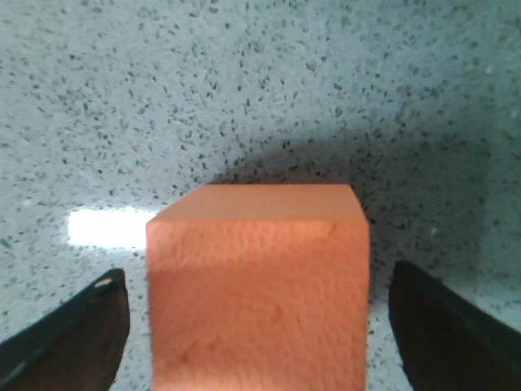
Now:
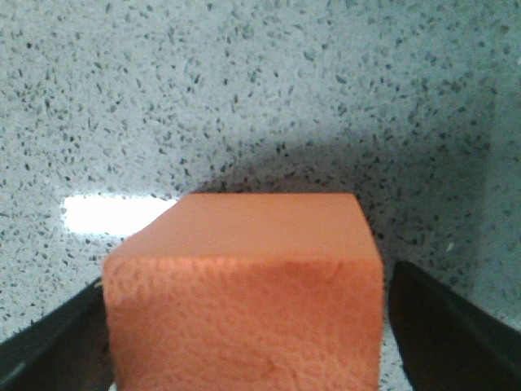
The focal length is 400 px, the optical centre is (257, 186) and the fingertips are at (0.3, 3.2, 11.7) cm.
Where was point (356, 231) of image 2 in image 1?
[349, 205]
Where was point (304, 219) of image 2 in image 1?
[305, 199]
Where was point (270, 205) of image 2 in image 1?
[277, 191]
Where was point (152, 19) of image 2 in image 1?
[179, 36]
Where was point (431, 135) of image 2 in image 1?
[414, 133]
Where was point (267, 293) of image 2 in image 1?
[276, 249]
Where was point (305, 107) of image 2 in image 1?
[307, 109]
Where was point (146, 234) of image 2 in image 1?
[175, 208]
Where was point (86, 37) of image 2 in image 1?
[122, 50]
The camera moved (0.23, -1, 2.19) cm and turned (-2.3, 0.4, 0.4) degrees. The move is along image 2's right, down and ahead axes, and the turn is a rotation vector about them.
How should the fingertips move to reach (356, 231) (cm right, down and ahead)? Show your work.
Match in image 1: (349, 205)
Lens distortion: small
With the camera's turn undone = (349, 205) rotated by (2.3, -0.4, -0.4) degrees = (346, 188)
Shift in y = 188 − 231 = -43 px
Pixels from centre = 188 − 186 = 2 px
Depth = (focal length × move down − pixels from centre × move ahead) / shift = (400 × (-1) − 2 × 2.19) / (-43) = (-400 − 4.38) / (-43) = -404.38 / (-43) = 9.4 cm
Right of the camera = (x − centre x) × depth / focal length = (356 − 257) × 9.4 / 400 = 2.3 cm
Down from the camera = (y − centre y) × depth / focal length = (231 − 186) × 9.4 / 400 = 1.1 cm
From the fingertips = (right, down, depth) − fingertips = (2.3, 1.1, 9.4) − (0.3, 3.2, 11.7) = (2.0, -2.1, -2.3) cm
Is that point where the fingertips would close? no
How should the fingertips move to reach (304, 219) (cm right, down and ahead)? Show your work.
Match in image 1: (305, 199)
Lens distortion: small
With the camera's turn undone = (305, 199) rotated by (2.3, -0.4, -0.4) degrees = (302, 183)
Shift in y = 183 − 219 = -36 px
Pixels from centre = 183 − 186 = -3 px
Depth = (focal length × move down − pixels from centre × move ahead) / shift = (400 × (-1) − (-3) × 2.19) / (-36) = (-400 − (-6.57)) / (-36) = -393.43 / (-36) = 10.9 cm
Right of the camera = (x − centre x) × depth / focal length = (304 − 257) × 10.9 / 400 = 1.3 cm
Down from the camera = (y − centre y) × depth / focal length = (219 − 186) × 10.9 / 400 = 0.9 cm
From the fingertips = (right, down, depth) − fingertips = (1.3, 0.9, 10.9) − (0.3, 3.2, 11.7) = (1.0, -2.3, -0.8) cm
Is that point where the fingertips would close? no
